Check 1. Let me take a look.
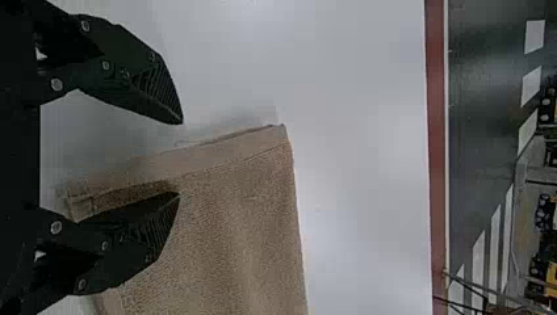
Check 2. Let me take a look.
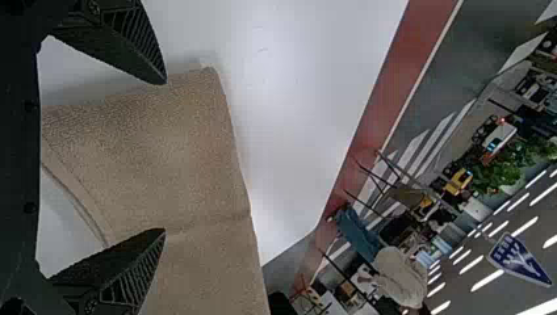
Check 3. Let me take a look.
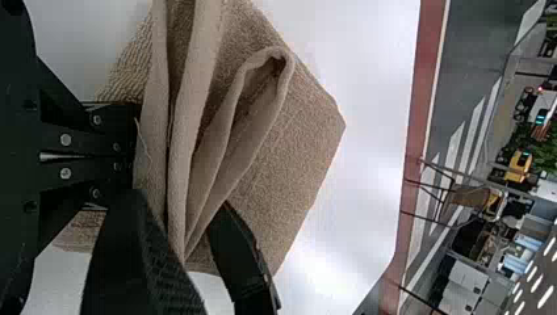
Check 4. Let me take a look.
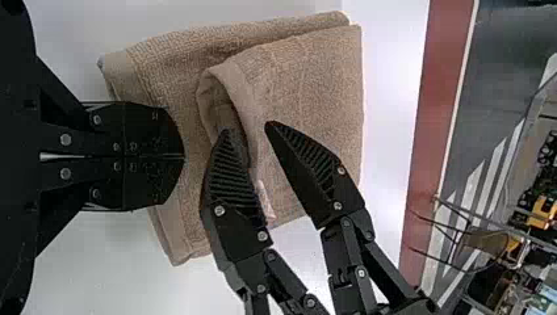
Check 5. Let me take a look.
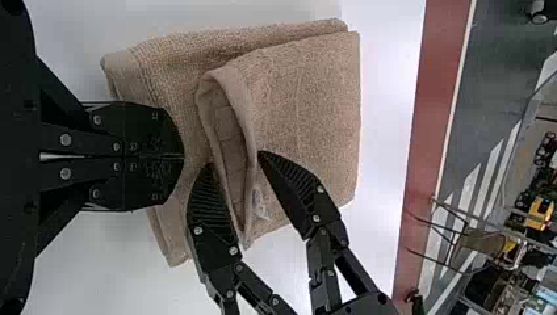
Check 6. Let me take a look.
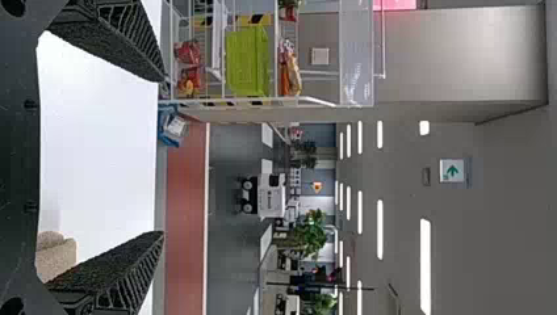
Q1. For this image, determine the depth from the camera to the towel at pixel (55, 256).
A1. 25.2 centimeters

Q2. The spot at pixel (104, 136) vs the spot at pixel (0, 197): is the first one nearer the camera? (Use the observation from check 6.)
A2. no

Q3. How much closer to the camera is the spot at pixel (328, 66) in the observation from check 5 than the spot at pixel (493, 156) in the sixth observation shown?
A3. 226.0 centimeters

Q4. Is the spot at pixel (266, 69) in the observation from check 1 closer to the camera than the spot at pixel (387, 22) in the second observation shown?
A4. yes

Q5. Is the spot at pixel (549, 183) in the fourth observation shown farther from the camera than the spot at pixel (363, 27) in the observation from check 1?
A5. yes

